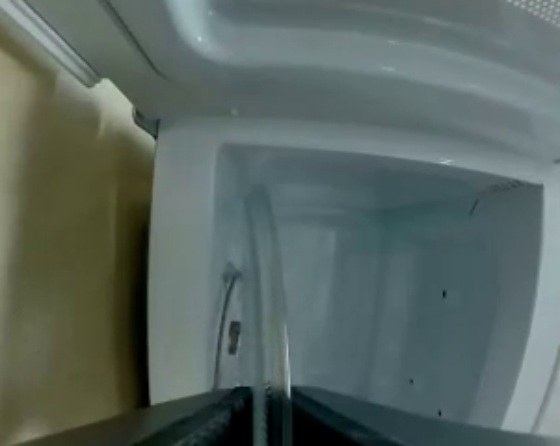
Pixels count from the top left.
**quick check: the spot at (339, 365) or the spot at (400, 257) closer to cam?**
The spot at (400, 257).

